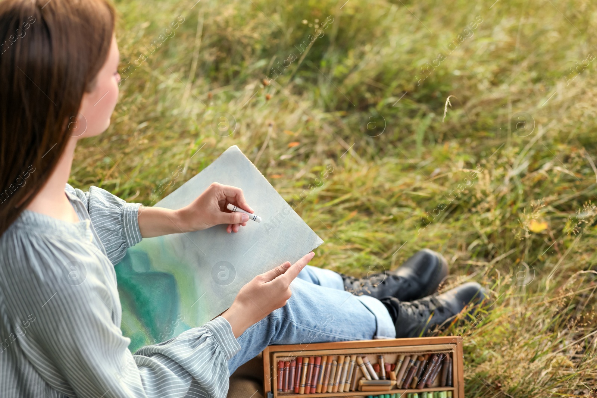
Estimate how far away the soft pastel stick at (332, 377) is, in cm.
128.1
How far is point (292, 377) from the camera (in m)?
1.26
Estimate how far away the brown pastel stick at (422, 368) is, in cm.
130.7
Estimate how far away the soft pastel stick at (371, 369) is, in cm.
128.5
